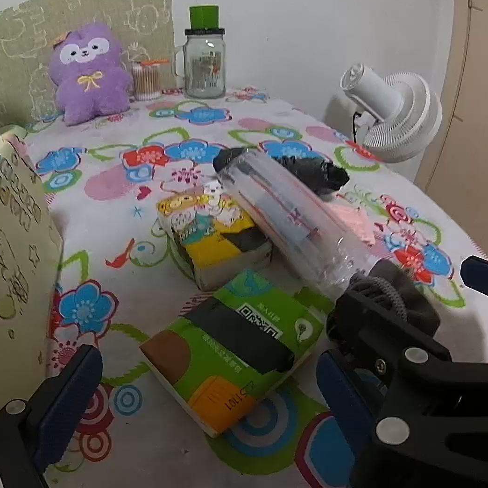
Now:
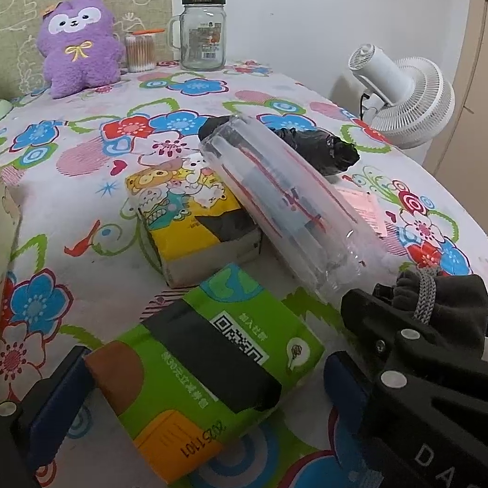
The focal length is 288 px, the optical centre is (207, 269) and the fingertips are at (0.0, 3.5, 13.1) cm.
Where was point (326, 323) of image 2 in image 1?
[325, 314]
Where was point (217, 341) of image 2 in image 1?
[243, 324]
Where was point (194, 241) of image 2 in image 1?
[221, 252]
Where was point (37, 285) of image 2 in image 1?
[83, 293]
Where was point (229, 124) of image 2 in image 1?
[241, 157]
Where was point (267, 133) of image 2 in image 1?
[273, 163]
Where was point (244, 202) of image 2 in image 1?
[257, 220]
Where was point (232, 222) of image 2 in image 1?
[249, 237]
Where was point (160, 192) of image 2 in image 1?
[189, 214]
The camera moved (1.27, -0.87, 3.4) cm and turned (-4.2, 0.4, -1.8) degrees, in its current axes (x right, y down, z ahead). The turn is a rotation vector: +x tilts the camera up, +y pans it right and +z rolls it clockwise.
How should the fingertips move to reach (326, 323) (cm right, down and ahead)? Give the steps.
Match in image 1: (325, 314)
Lens distortion: large, but it mostly cancels out here
Corrected for the turn = (325, 314) rotated by (4.2, -0.4, 1.8) degrees = (320, 296)
Disparity in y = 296 - 323 = -27 px
Pixels from centre = 296 - 269 = 27 px
Depth = (focal length * move down - pixels from centre * move ahead) / disparity = (288 * (-0.87) - 27 * 3.4) / (-27) = (-250.56 - 91.8) / (-27) = -342.36 / (-27) = 12.7 cm
Right of the camera ~ 5.7 cm
Down from the camera ~ 2.6 cm
Offset = (right, down, depth) - fingertips = (5.7, 2.6, 12.7) - (0.0, 3.5, 13.1) = (5.7, -0.9, -0.4) cm
Between the fingers? no
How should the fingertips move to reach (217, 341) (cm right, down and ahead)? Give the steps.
Match in image 1: (243, 324)
Lens distortion: small
Corrected for the turn = (243, 324) rotated by (4.2, -0.4, 1.8) degrees = (239, 303)
Disparity in y = 303 - 341 = -38 px
Pixels from centre = 303 - 269 = 34 px
Depth = (focal length * move down - pixels from centre * move ahead) / disparity = (288 * (-0.87) - 34 * 3.4) / (-38) = (-250.56 - 115.6) / (-38) = -366.16 / (-38) = 9.6 cm
Right of the camera = (x - centre x) * depth / focal length = (217 - 207) * 9.6 / 288 = 0.3 cm
Down from the camera = (y - centre y) * depth / focal length = (341 - 269) * 9.6 / 288 = 2.4 cm
Offset = (right, down, depth) - fingertips = (0.3, 2.4, 9.6) - (0.0, 3.5, 13.1) = (0.3, -1.1, -3.5) cm
Between the fingers? no
